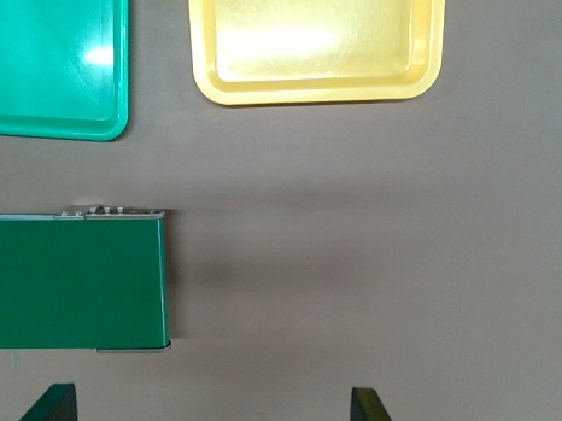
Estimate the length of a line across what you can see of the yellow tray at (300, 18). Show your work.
Real size ≈ 26.7 cm
Edge pixels: (191, 21), (443, 21)
Size in pixels = 443 - 191 = 252 px
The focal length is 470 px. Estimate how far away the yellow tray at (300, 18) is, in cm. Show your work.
Distance from the camera = focal length · real size / size in pixels = 470 · 26.7 / 252 = 49.8 cm
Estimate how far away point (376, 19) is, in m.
0.507
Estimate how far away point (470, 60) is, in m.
0.518
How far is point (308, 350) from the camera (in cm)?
60.2
